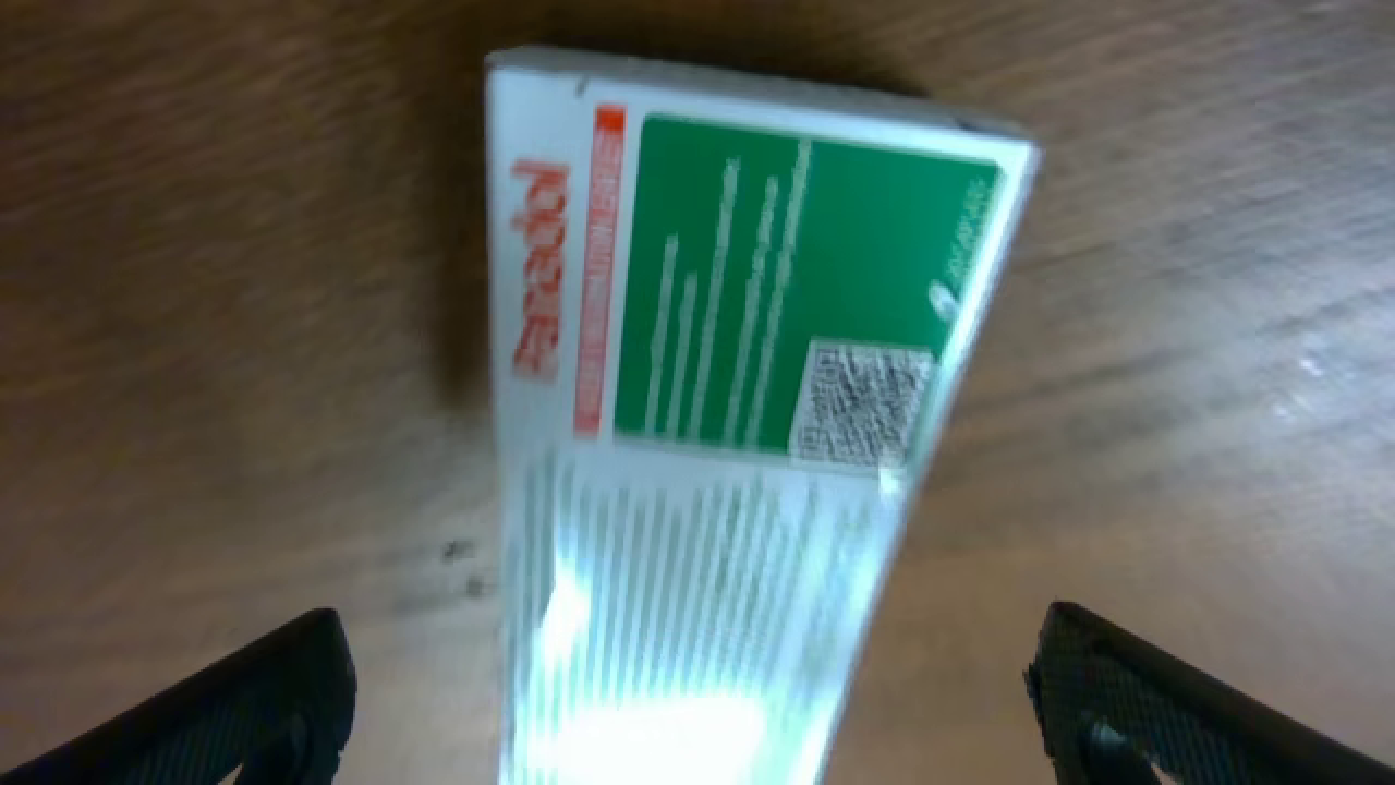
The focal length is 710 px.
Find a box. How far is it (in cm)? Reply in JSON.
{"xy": [753, 221], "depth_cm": 6.9}
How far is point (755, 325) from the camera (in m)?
0.074
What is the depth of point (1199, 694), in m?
0.068
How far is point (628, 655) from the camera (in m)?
0.097
